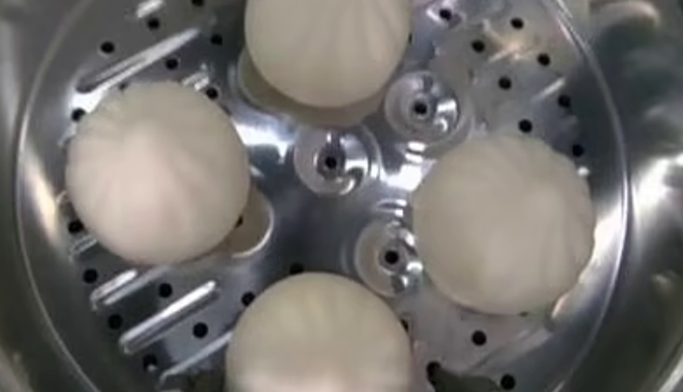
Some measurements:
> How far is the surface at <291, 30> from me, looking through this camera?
24.5cm.
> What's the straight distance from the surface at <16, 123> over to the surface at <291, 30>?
12.4cm.
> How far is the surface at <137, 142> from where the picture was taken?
21.3cm.
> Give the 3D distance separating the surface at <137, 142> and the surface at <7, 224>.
6.8cm.
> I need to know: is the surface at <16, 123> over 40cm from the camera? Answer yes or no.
No.
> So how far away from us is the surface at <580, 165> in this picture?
27.9cm.
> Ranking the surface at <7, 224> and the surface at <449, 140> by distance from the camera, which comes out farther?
The surface at <449, 140>.
